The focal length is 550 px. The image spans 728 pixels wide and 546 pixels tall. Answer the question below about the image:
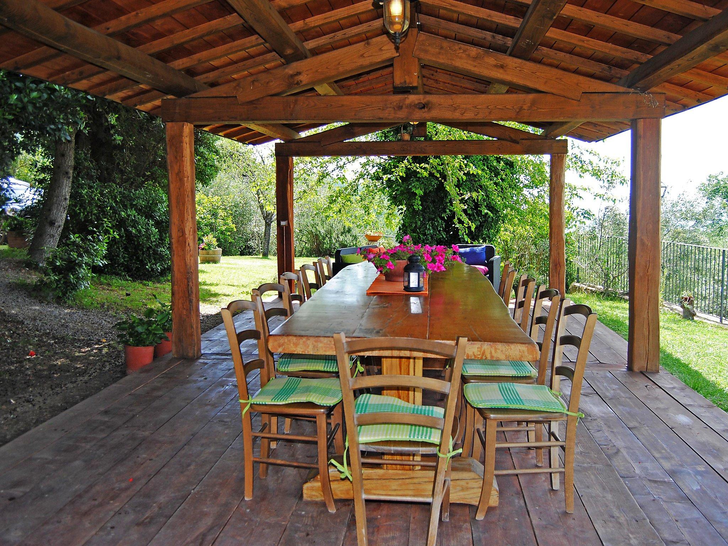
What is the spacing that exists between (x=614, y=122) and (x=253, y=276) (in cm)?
850

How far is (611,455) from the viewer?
2.97 m

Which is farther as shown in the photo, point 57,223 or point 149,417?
point 57,223

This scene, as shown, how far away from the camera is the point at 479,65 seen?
4664 mm

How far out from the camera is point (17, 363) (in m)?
5.45

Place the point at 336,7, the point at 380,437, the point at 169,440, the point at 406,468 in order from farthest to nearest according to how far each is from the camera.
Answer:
the point at 336,7 → the point at 169,440 → the point at 406,468 → the point at 380,437

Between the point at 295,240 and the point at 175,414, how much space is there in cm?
1383

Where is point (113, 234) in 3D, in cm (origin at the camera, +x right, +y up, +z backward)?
(-419, 64, -925)

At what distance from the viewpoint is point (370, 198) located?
39.5 ft

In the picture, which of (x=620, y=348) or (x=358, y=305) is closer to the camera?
(x=358, y=305)

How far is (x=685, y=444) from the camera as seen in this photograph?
10.2 feet

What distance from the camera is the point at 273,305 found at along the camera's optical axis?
7.64m

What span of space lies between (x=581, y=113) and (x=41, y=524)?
4575mm

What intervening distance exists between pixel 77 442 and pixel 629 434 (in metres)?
3.19

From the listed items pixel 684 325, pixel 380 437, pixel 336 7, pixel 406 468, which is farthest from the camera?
pixel 684 325

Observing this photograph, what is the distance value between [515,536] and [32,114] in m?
6.90

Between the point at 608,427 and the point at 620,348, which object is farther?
the point at 620,348

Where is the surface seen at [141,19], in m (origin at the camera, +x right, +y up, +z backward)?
(-1.46, 1.66, -3.61)

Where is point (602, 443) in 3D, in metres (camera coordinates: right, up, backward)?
(1.35, -0.97, -3.12)

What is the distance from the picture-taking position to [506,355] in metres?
2.29

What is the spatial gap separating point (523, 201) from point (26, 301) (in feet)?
29.5

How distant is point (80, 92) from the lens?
6719 mm

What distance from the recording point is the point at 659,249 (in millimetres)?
4672
